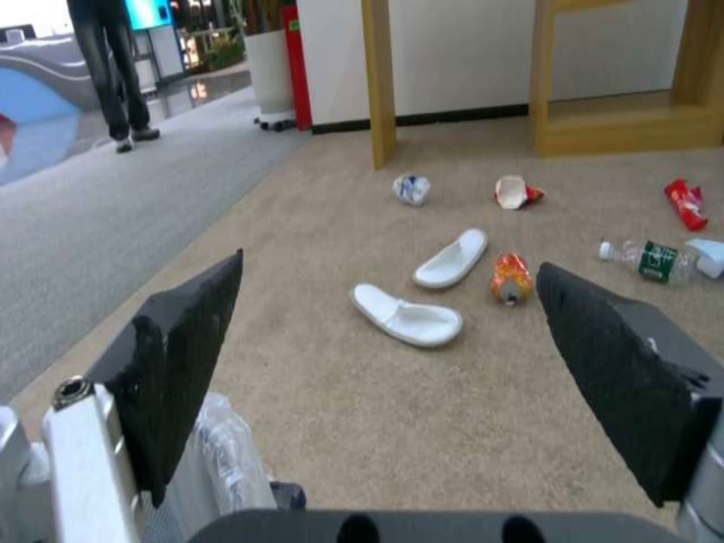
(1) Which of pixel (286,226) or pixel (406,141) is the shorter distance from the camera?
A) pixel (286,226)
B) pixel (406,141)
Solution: A
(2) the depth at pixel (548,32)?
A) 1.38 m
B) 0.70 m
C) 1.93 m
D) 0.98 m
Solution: A
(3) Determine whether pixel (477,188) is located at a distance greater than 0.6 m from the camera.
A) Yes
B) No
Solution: A
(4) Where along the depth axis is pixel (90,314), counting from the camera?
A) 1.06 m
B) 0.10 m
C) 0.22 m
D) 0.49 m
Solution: A
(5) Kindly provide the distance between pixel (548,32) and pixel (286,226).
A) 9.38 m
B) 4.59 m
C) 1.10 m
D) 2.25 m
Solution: C
